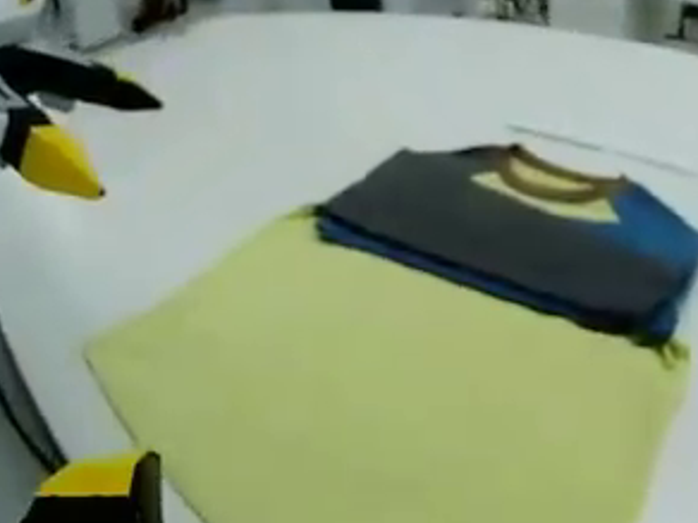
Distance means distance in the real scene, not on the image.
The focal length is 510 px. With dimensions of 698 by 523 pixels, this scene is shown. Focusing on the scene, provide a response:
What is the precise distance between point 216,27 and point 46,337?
1.564 meters

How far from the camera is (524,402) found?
0.270 meters

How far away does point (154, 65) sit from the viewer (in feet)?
4.098

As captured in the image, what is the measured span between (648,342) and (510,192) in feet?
0.699

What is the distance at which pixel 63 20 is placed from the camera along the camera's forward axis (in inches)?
200.14

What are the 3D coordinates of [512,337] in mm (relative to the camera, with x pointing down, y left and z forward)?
(51, -105, 314)

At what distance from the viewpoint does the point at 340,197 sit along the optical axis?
1.547 feet

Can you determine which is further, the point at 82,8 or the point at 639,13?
the point at 82,8

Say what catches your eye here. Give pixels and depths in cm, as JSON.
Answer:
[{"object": "template", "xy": [390, 438], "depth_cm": 26.8}, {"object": "garment", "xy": [522, 235], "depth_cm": 39.5}]

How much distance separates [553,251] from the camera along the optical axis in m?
0.370

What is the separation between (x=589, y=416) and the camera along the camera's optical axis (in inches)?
9.94

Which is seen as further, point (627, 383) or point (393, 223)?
point (393, 223)

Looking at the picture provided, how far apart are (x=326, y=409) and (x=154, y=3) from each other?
22.738ft

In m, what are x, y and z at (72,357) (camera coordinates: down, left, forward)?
(0.077, 0.226, 0.362)

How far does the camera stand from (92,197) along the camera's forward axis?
8.96 inches

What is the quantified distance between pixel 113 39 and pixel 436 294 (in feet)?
22.157

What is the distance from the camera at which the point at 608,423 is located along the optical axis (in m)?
0.245

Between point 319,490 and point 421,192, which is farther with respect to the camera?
point 421,192
